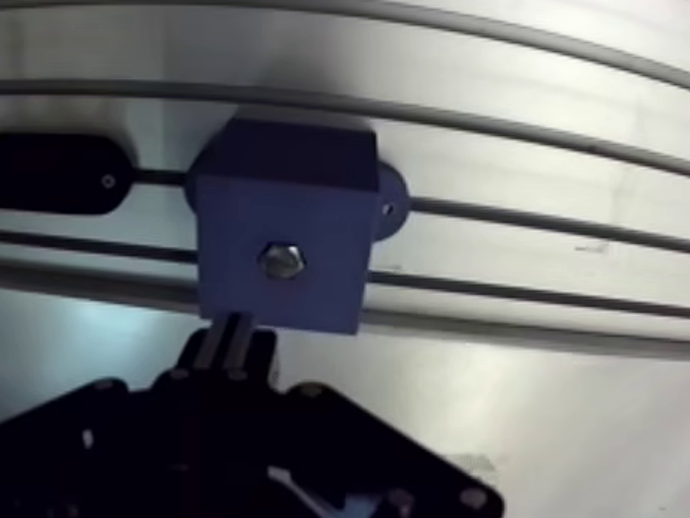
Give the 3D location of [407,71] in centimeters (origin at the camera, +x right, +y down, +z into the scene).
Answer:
(3.0, -9.1, 26.7)

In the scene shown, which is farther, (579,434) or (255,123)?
(579,434)

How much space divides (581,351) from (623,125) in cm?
15.0

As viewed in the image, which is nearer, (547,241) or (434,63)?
(434,63)

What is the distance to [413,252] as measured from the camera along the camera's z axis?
322 millimetres

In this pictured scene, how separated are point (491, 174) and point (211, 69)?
0.153 m

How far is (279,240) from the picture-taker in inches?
9.46

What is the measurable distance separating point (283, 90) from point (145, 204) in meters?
0.102

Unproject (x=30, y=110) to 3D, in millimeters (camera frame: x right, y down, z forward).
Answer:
(-174, -84, 277)

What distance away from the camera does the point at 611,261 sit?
12.66 inches

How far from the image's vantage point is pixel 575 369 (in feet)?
1.162

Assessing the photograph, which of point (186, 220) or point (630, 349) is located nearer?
point (186, 220)

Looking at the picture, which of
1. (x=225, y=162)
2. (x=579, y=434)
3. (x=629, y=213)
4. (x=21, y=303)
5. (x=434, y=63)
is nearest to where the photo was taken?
(x=225, y=162)

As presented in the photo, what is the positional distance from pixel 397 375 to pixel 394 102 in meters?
0.173

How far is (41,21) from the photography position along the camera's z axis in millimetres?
250

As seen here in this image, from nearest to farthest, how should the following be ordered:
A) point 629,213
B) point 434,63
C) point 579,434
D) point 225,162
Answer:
point 225,162 < point 434,63 < point 629,213 < point 579,434

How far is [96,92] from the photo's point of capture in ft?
0.914

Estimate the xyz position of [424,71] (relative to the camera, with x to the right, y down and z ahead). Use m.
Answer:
(0.038, -0.091, 0.267)

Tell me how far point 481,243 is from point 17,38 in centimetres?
28.2

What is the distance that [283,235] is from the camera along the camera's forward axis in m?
0.239

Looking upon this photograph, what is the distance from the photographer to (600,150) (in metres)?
0.289

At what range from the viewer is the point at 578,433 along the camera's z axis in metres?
0.390

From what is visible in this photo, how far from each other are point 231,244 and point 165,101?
95 mm
